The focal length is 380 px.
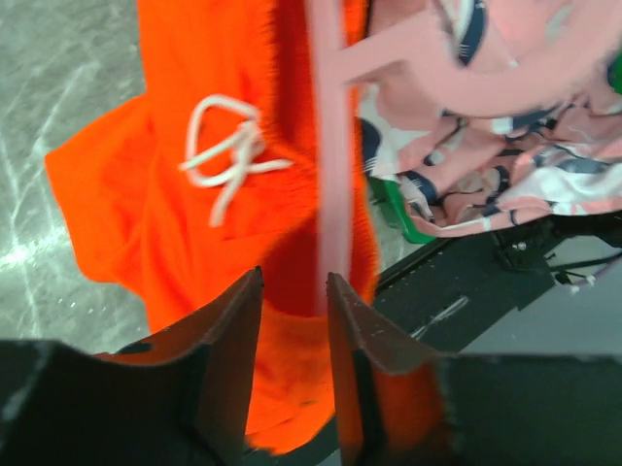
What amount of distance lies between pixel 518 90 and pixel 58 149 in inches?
13.65

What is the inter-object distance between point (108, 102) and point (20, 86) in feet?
0.224

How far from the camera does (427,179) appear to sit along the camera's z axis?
37.2cm

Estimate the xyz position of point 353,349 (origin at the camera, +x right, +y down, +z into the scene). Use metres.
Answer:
(0.009, 0.023, 0.078)

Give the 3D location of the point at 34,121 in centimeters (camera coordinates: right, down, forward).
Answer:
(-23.8, -9.8, 32.6)

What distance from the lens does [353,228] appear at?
18.5 centimetres

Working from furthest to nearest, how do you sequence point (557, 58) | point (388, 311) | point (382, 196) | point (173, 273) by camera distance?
point (388, 311) → point (382, 196) → point (173, 273) → point (557, 58)

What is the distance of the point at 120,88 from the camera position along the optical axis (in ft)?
1.128

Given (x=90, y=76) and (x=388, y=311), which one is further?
(x=388, y=311)

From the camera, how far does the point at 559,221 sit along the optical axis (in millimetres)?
456

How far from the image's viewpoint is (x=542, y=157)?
346 millimetres

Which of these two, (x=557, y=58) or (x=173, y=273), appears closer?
(x=557, y=58)

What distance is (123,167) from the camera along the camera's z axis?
1.093 feet

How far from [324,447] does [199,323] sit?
371mm

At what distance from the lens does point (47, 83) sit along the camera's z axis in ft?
1.075

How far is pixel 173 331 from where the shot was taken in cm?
8.7

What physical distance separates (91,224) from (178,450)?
321mm

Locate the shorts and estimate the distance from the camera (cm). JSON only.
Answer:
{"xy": [147, 194], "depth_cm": 33.2}
